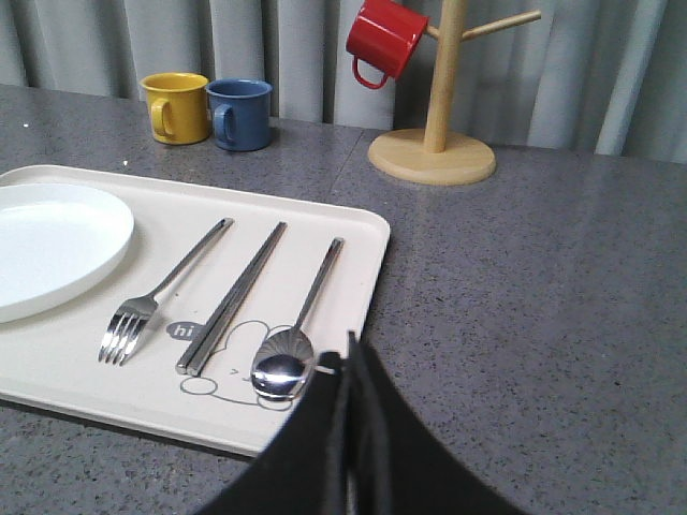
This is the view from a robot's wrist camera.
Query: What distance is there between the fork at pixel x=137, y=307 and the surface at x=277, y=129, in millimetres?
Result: 397
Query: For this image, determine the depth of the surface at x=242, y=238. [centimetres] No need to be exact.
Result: 46
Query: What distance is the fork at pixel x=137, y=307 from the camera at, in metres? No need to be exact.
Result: 0.35
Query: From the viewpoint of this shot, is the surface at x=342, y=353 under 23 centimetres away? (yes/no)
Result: no
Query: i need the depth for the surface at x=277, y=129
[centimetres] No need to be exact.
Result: 69
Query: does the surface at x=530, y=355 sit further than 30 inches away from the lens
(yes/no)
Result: no
